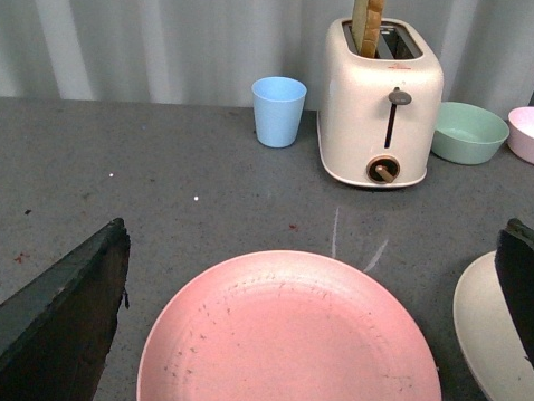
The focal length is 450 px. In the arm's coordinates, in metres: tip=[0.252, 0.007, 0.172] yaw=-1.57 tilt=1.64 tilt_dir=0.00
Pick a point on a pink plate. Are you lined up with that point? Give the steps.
Pink plate: pixel (289, 332)
Going straight down, the gripper lands: below the picture
Offset right in the picture ≈ 0.016 m
Offset up in the picture ≈ 0.201 m
Picture right, in the arm's axes = (cos(yaw), sin(yaw)) = (cos(-1.57), sin(-1.57)) = (0.001, -1.000)
Picture up, in the arm's axes = (-sin(yaw), cos(yaw)) = (1.000, 0.001)
Move = offset right × picture right + offset up × picture up = 0.016 × (0.001, -1.000) + 0.201 × (1.000, 0.001) = (0.201, -0.016) m
Goal = tip + move = (0.252, 0.007) + (0.201, -0.016) = (0.453, -0.009) m
Distance to move = √(0.201² + (-0.016)²) = 0.202 m
Lined up (within 0.02 m)? 0.202 ≥ 0.02, so no
